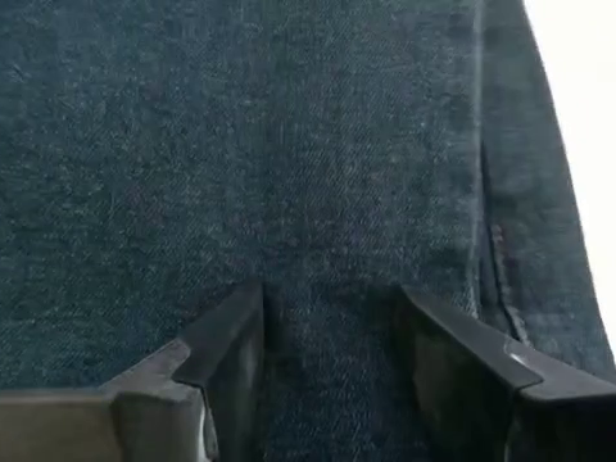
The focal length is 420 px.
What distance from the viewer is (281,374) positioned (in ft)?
0.34

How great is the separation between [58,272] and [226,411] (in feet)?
0.23

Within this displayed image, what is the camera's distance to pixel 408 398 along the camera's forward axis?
0.334 ft

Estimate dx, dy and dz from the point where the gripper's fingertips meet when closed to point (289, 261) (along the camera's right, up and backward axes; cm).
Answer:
(-1.1, 1.2, -0.2)

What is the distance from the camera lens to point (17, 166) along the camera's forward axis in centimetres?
12.0

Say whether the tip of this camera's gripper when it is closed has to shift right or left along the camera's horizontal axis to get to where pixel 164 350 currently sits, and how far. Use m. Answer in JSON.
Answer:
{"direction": "left", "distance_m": 0.030}

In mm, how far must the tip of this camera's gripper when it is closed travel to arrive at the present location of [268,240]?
25

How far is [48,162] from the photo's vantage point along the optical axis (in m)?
0.12

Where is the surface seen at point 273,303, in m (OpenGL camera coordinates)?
(-0.009, -0.019, -0.108)

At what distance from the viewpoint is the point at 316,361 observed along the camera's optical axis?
0.10 metres

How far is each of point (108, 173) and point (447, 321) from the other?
100 mm

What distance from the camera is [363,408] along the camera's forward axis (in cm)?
10.1

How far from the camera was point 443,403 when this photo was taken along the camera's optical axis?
0.08 meters

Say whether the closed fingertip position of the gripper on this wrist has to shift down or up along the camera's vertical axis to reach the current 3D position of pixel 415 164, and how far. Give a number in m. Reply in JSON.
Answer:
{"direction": "up", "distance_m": 0.039}

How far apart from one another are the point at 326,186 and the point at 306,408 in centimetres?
5.9

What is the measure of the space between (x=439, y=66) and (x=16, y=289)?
141 mm

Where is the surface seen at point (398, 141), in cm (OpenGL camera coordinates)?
(2.6, 2.6, -12.4)

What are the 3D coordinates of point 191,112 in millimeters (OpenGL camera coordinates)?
(-36, 36, -126)

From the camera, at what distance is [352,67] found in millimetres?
131

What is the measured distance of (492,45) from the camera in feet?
0.45
